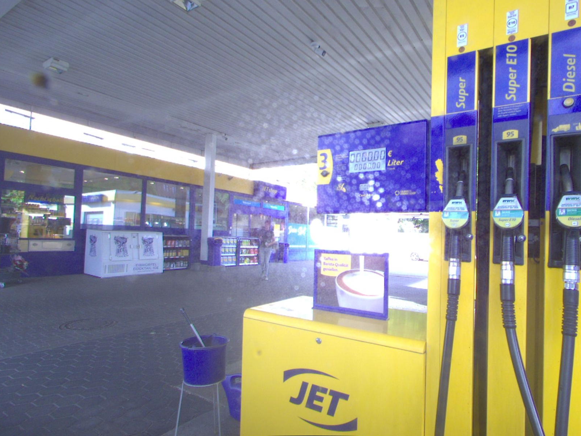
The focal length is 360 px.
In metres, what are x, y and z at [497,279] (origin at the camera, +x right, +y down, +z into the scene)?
(4.26, 1.23, 7.08)

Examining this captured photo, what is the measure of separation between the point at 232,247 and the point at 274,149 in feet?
13.7

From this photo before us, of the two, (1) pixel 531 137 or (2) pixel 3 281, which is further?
(2) pixel 3 281

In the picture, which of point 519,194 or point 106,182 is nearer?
point 519,194

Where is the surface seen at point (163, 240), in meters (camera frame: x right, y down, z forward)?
(-3.90, 0.67, 11.21)

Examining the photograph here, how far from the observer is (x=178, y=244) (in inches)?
473

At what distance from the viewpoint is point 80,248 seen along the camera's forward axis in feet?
33.2

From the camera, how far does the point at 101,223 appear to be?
11.1m

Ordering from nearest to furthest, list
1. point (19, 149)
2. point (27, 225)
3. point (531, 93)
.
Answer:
1. point (531, 93)
2. point (19, 149)
3. point (27, 225)

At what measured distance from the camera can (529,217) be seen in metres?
1.03

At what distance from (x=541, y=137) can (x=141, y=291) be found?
8529 millimetres

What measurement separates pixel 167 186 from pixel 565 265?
13.8 meters

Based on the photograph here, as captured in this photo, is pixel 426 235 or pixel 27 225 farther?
pixel 27 225

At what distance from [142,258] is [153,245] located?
0.50 metres

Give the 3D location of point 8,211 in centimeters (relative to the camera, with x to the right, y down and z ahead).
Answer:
(-674, -15, 898)

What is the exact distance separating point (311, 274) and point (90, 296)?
24.2 feet

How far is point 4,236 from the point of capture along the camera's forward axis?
8.21m

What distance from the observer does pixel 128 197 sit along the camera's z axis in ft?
54.2

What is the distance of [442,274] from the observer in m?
15.7

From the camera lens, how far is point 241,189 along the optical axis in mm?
14976

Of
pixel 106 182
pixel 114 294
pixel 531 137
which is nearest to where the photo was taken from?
pixel 531 137

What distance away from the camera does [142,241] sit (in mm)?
10547

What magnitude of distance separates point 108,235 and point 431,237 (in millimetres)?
10059
